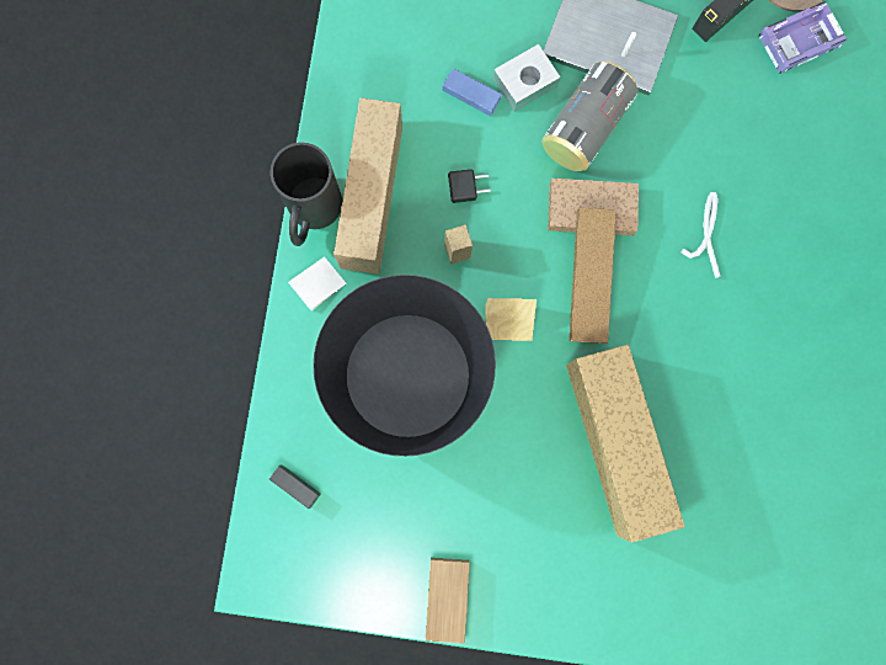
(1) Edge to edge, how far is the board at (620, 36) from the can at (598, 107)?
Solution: About 6 mm.
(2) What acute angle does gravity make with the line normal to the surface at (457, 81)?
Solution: About 0 degrees.
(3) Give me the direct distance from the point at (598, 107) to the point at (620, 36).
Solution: About 139 mm.
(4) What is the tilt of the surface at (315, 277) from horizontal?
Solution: About 12 degrees.
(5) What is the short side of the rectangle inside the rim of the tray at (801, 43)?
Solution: About 42 mm.
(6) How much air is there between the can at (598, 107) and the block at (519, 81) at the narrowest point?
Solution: About 25 mm.
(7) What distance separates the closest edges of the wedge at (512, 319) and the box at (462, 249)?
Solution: About 61 mm.
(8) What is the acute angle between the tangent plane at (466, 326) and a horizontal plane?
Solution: About 79 degrees.
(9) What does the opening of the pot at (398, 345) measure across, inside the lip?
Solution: About 189 mm.
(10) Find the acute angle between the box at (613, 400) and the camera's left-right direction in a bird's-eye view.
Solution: About 75 degrees.
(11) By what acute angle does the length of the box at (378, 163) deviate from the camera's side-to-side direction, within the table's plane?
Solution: About 82 degrees.
